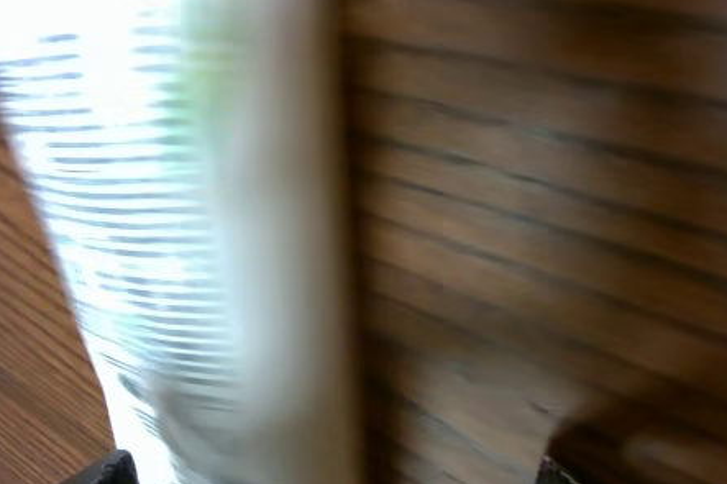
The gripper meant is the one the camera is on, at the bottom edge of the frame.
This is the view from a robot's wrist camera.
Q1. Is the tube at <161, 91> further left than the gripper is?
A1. yes

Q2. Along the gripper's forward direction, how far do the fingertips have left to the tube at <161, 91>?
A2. approximately 1.3in

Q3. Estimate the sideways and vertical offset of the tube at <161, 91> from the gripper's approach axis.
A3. left 1.3in / up 2.5in

